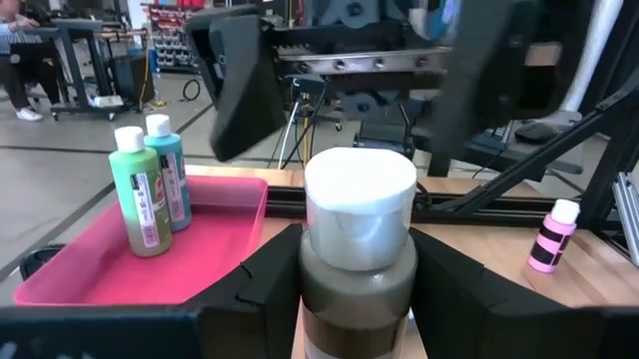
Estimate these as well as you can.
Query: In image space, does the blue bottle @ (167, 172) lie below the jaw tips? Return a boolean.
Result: False.
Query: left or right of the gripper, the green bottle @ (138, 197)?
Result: Confirmed: left.
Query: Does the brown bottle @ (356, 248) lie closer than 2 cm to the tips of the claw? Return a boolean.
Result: False
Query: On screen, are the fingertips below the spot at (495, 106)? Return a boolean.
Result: True.
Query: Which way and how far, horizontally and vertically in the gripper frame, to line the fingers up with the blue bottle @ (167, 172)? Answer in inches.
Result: To center the blue bottle @ (167, 172) on the tool axis, the gripper moves 8.4 in to the left and 3.0 in down.
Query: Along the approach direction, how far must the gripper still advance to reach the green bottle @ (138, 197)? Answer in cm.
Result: Around 24.8 cm forward.
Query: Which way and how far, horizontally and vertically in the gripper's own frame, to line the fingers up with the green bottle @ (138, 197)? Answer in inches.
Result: It's 8.9 in to the left and 3.5 in down in the gripper's frame.
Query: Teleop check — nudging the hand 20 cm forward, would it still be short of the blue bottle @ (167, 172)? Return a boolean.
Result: True
